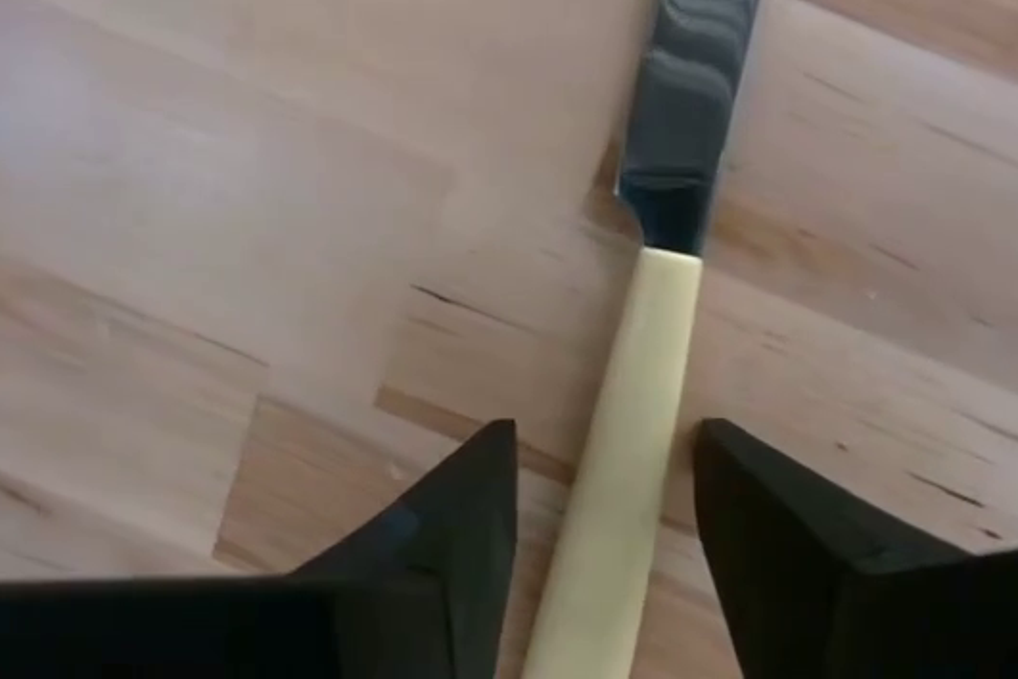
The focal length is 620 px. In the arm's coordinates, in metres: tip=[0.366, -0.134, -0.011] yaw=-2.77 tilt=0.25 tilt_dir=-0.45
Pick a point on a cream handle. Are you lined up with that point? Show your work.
Cream handle: at (589, 620)
Spot straight below the gripper: (601, 440)
Gap right in the picture ~ 0.000 m
Gap up in the picture ~ -0.024 m
Picture right, in the arm's axes = (cos(yaw), sin(yaw)) = (cos(-2.77), sin(-2.77)) = (-0.932, -0.363)
Picture up, in the arm's axes = (-sin(yaw), cos(yaw)) = (0.363, -0.932)
Move = gap right * picture right + gap up * picture up = 0.000 * (-0.932, -0.363) + (-0.024) * (0.363, -0.932) = (-0.009, 0.022) m
Goal = tip + move = (0.366, -0.134) + (-0.009, 0.022) = (0.357, -0.112) m
Distance to move = sqrt((-0.009)**2 + 0.022**2) = 0.024 m
Lined up (within 0.02 m)? 0.024 >= 0.02, so no
